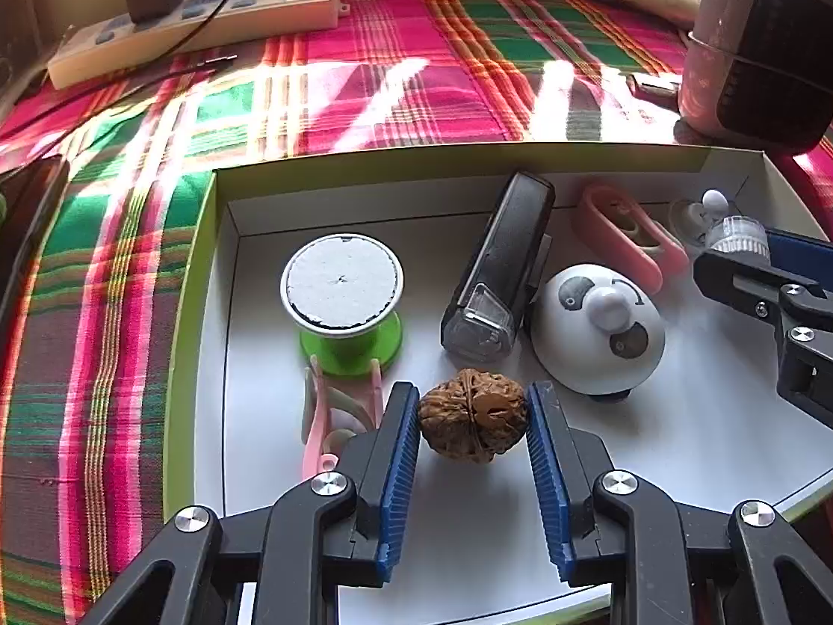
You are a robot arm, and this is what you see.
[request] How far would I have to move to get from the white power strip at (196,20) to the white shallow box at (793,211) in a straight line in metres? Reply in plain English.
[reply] I'd say 0.381 m.
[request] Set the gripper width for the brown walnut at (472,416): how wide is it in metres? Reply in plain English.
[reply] I'd say 0.027 m.
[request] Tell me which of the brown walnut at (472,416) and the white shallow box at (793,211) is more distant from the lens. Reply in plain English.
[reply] The white shallow box is the farther one.
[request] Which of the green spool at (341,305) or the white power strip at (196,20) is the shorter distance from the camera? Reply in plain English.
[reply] Should be the green spool.
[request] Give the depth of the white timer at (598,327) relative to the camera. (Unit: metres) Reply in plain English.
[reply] About 0.135 m from the camera.
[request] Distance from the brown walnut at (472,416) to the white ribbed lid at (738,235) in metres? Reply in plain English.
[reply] Roughly 0.123 m.
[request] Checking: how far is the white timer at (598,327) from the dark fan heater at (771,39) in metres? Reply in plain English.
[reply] Estimated: 0.193 m.
